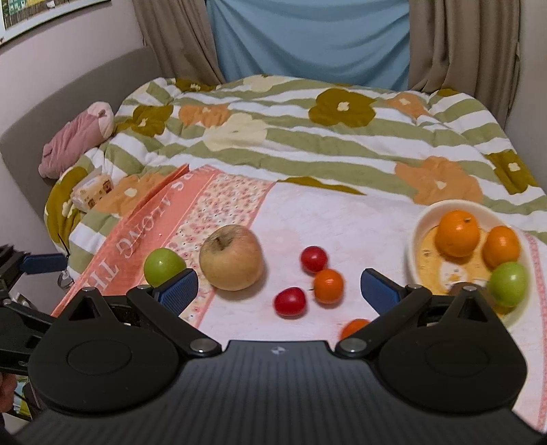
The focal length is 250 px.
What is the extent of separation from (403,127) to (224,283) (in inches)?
29.84

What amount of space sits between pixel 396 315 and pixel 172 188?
41.0cm

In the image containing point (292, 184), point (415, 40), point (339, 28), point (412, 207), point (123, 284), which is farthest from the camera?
point (339, 28)

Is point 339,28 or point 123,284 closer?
point 123,284

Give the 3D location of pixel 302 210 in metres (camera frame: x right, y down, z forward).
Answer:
(0.036, 0.000, 0.362)

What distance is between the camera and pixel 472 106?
768mm

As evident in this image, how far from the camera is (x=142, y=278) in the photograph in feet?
1.008

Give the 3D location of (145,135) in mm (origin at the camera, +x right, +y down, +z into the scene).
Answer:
(-529, -300, 898)

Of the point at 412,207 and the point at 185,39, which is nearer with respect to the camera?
the point at 412,207

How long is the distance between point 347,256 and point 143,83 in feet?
4.886

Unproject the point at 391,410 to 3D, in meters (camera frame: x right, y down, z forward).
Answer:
(0.022, 0.038, 0.034)

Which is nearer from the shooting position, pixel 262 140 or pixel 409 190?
pixel 409 190

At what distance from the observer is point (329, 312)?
10.01 inches

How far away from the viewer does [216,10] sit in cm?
115.8

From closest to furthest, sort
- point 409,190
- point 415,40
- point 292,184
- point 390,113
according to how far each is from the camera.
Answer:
point 292,184, point 409,190, point 390,113, point 415,40

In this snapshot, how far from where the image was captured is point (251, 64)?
139.7 centimetres

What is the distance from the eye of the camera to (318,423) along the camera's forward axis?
3.3 cm

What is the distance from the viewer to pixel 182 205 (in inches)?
15.57

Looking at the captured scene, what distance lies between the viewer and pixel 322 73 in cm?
132.1

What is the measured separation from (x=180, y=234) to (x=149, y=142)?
2.352 ft

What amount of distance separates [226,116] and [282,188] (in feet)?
2.285

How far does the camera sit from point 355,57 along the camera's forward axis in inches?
47.29

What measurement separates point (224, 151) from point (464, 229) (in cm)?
75.1
